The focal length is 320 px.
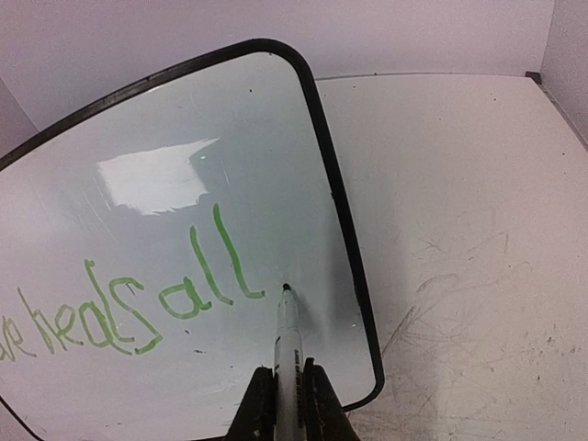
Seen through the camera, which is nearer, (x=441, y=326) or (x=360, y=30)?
(x=441, y=326)

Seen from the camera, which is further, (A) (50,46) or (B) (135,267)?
(A) (50,46)

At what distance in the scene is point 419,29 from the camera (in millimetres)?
402

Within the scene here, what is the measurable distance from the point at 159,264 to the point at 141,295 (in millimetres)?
21

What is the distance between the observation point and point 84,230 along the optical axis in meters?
0.125

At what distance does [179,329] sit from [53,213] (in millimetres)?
83

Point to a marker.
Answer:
(288, 344)

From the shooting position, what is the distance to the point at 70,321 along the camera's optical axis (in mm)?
139

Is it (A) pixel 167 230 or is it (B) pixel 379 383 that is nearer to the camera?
(A) pixel 167 230

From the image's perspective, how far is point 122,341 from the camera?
0.471 feet

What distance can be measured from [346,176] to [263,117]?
221mm

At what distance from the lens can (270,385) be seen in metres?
0.083

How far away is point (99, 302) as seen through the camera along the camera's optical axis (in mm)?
136

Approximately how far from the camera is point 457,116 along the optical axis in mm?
351

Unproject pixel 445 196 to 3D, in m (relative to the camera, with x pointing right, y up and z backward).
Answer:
(0.155, 0.026, -0.284)

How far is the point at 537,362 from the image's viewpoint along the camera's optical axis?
174 millimetres

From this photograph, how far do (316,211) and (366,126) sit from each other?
28.0cm

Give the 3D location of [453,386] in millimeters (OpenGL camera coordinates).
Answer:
(119, -117, -185)
